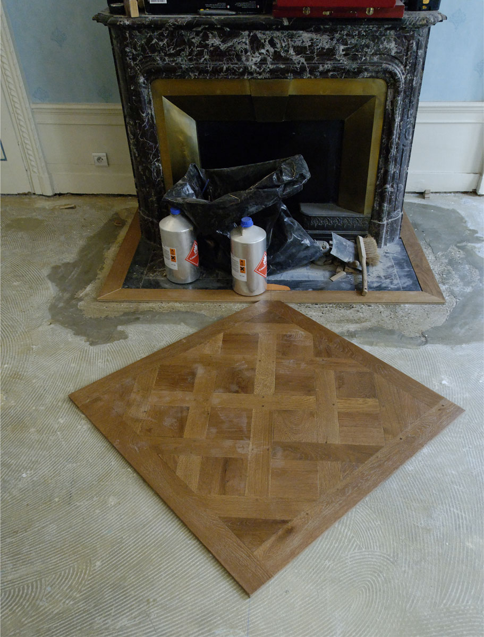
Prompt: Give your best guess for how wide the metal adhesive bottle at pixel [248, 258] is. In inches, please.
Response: 5.5

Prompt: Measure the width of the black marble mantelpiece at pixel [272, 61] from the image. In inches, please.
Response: 46.1

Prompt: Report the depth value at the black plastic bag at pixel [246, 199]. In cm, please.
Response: 262.4

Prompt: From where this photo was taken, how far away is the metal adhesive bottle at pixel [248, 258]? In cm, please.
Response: 265.5

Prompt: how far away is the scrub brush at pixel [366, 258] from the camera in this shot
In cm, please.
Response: 288.8

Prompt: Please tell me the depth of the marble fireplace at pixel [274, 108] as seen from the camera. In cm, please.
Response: 276.7

